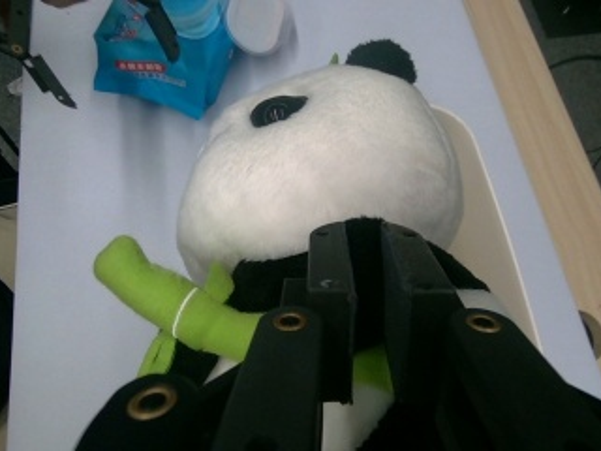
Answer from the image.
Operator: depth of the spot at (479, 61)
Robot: about 0.47 metres
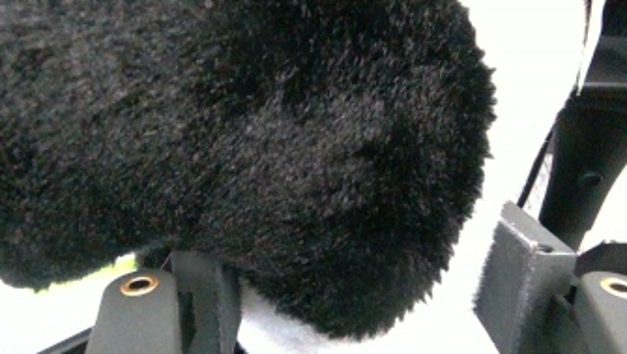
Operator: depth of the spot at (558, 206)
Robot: about 0.49 metres
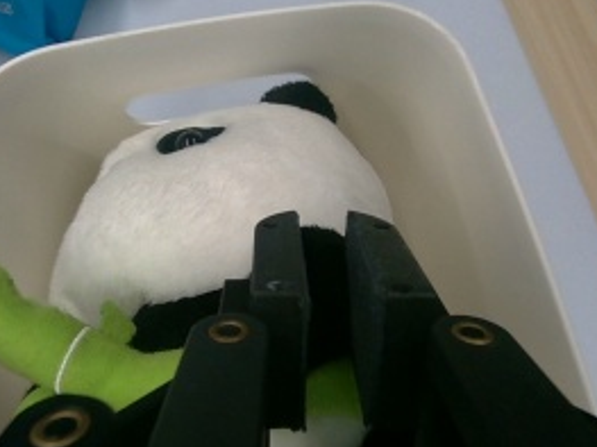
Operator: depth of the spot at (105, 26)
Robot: about 0.34 metres
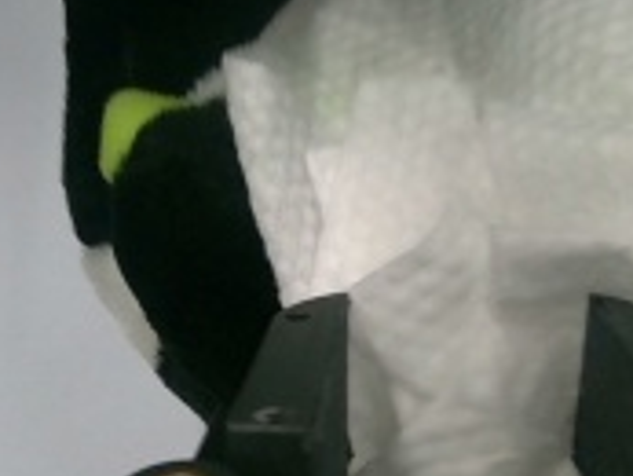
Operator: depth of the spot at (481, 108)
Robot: about 0.09 metres
